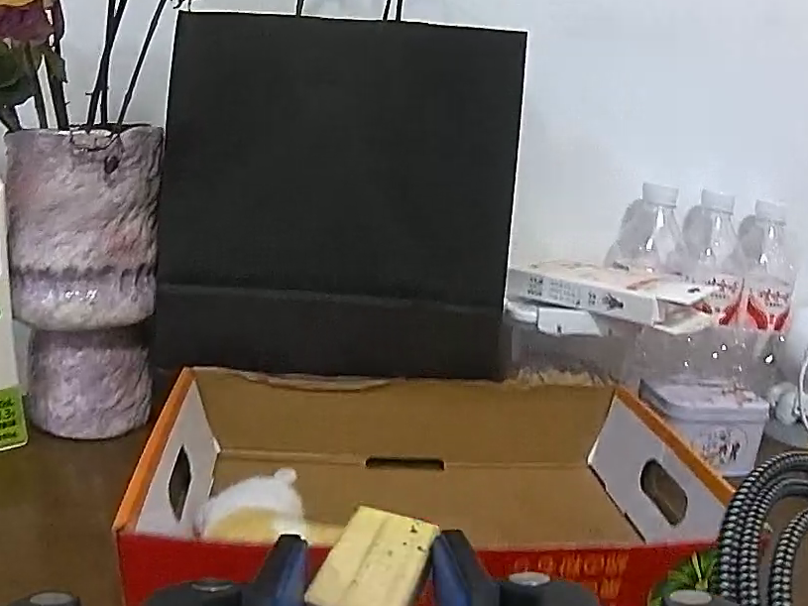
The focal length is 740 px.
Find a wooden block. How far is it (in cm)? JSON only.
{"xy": [373, 573], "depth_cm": 14.7}
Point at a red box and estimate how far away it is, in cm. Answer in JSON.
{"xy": [415, 490], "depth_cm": 52.1}
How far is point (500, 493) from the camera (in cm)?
52.6
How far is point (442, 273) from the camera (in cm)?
52.9
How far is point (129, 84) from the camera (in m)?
0.58
